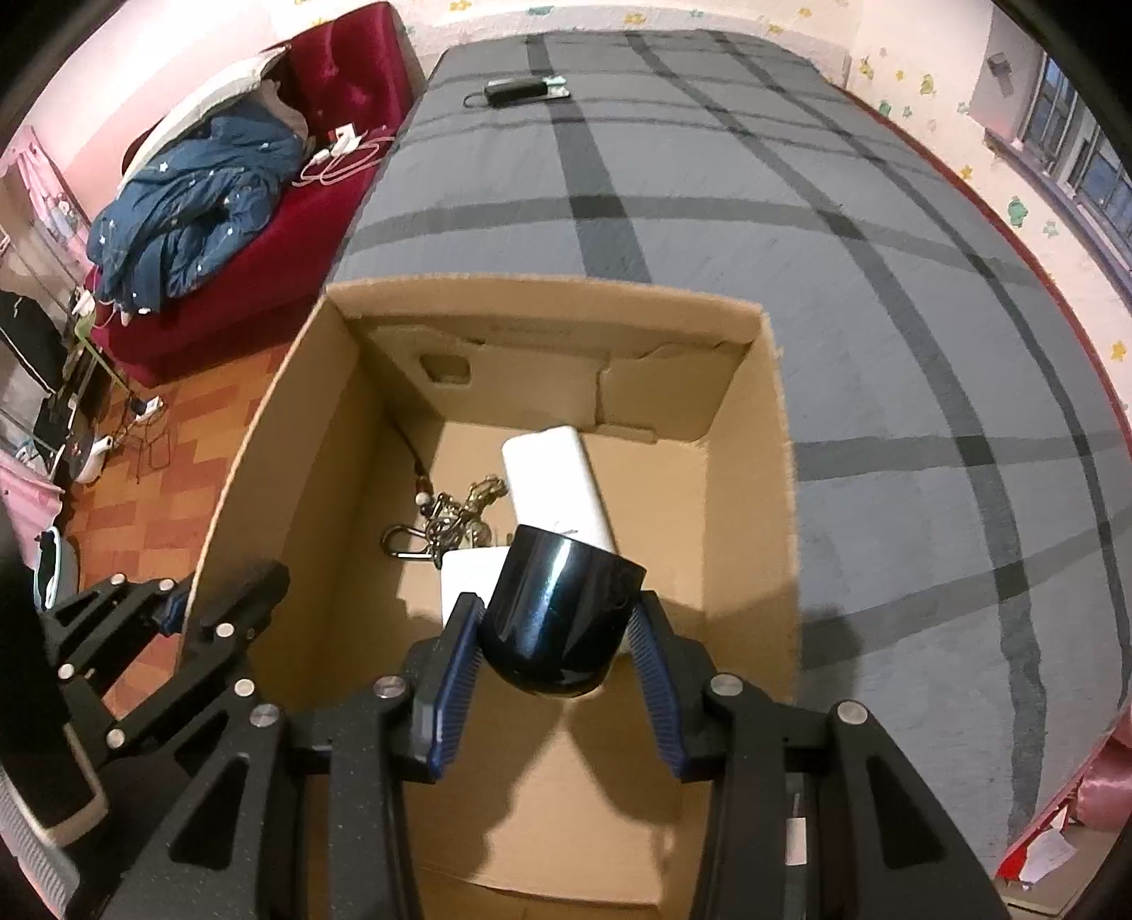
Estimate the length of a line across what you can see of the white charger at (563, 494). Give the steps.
True span ≈ 4.9 cm
Opposite edges: (512, 509), (597, 485)
Span in pixels = √((597 − 512)² + (509 − 485)²) = 88 px
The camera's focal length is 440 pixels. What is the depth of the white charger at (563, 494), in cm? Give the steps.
Distance from the camera = focal length × true span ÷ span in pixels = 440 × 4.9 ÷ 88 = 24.5 cm
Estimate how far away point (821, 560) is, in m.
0.228
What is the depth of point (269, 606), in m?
0.146
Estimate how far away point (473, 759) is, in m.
0.197
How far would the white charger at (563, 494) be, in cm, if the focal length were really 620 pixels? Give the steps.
Distance from the camera = focal length × true span ÷ span in pixels = 620 × 4.9 ÷ 88 = 34.5 cm
